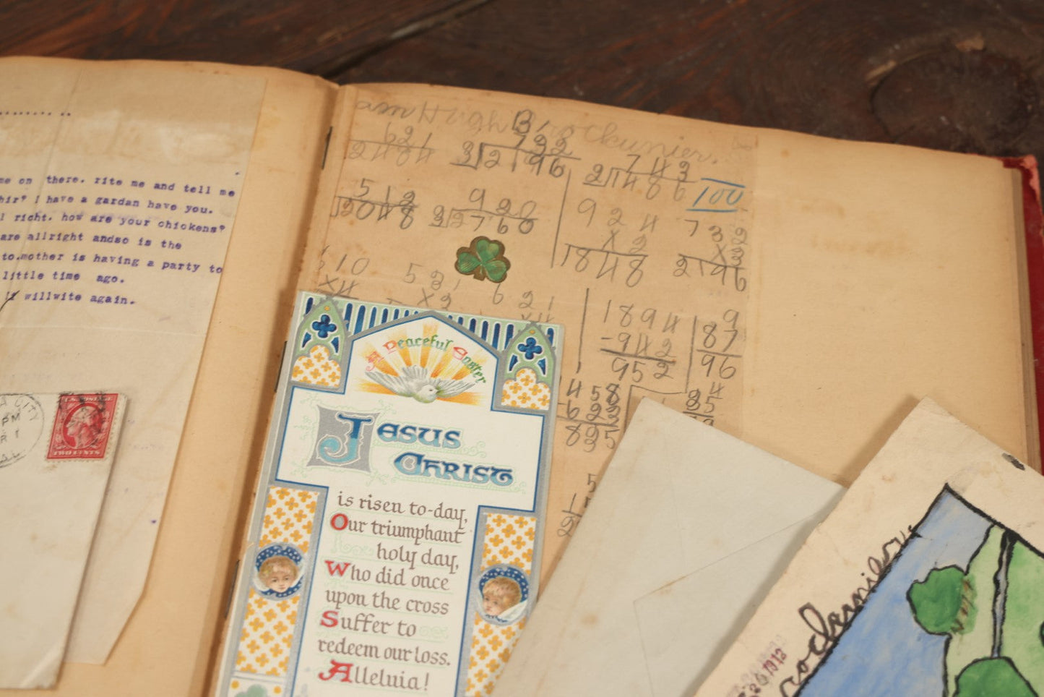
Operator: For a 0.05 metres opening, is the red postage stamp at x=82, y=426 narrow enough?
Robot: Yes.
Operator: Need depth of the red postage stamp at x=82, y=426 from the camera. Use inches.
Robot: Somewhere near 16.8 inches.
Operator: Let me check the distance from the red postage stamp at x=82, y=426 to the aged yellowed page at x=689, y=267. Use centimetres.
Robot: Approximately 21.7 centimetres.
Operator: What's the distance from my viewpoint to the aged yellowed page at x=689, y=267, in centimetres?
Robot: The camera is 45.6 centimetres from the aged yellowed page at x=689, y=267.
